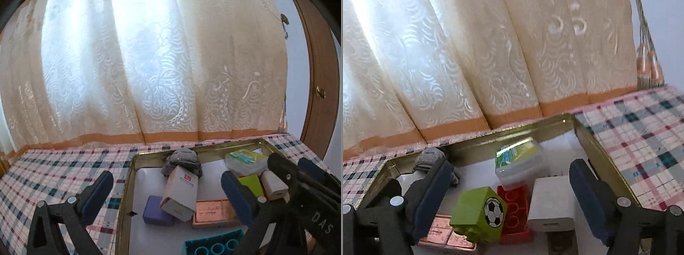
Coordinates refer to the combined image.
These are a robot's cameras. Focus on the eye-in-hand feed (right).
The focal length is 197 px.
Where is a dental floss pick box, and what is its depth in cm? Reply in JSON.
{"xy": [519, 163], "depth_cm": 18.2}
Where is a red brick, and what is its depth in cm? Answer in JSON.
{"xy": [514, 208], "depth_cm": 16.7}
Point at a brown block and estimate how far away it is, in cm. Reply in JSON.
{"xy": [562, 249], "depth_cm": 12.1}
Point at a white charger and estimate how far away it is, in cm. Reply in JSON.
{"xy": [552, 204], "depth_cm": 14.2}
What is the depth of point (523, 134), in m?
0.262
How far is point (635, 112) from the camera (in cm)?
28.1
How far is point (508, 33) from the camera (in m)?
0.285
